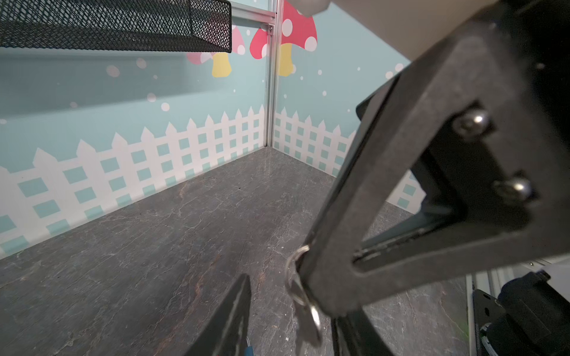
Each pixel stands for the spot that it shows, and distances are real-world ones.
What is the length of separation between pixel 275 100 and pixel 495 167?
31.97 inches

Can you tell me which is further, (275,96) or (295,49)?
(275,96)

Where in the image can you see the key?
[303, 311]

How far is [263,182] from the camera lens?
63.5cm

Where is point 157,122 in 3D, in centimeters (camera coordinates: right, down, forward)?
(-34.8, -12.2, 52.6)

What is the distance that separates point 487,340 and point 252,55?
0.85 m

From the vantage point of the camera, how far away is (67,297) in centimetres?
32.0

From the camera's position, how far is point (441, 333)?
0.33 metres

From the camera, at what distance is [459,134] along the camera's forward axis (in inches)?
2.22

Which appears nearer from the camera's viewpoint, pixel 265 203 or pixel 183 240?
pixel 183 240

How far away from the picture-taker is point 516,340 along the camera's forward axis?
0.912 feet

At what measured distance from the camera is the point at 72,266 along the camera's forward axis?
0.36 m

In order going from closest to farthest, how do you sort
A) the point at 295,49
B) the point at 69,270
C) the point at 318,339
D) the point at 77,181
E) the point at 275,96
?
the point at 318,339 → the point at 69,270 → the point at 77,181 → the point at 295,49 → the point at 275,96

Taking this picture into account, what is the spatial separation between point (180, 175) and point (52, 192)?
0.27 metres

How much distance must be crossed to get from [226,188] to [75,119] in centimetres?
34.3

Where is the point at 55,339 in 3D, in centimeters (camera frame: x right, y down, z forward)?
(-32.3, 21.8, 27.7)

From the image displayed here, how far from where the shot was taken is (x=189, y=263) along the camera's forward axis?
1.270ft

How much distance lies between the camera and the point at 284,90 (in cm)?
77.0
